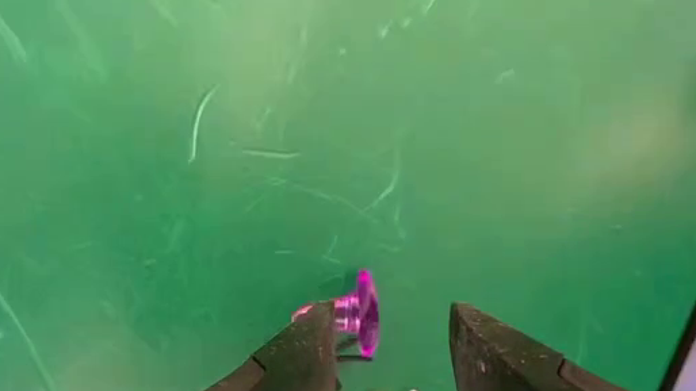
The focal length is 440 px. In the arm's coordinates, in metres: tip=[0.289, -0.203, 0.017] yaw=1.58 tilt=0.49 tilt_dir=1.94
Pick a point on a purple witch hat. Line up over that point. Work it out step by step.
Purple witch hat: at (358, 315)
Spot straight below the gripper: (374, 309)
Offset right in the picture: about -0.005 m
Offset up in the picture: about -0.001 m
Picture right, in the arm's axes = (cos(yaw), sin(yaw)) = (cos(1.58), sin(1.58)) = (-0.009, 1.000)
Picture up, in the arm's axes = (-sin(yaw), cos(yaw)) = (-1.000, -0.009)
Move = offset right * picture right + offset up * picture up = -0.005 * (-0.009, 1.000) + (-0.001) * (-1.000, -0.009) = (0.001, -0.005) m
Goal = tip + move = (0.289, -0.203) + (0.001, -0.005) = (0.290, -0.208) m
Distance to move = sqrt(0.001^2 + (-0.005)^2) = 0.005 m
Lined up before moving (within 0.02 m)? 0.005 < 0.02, so yes
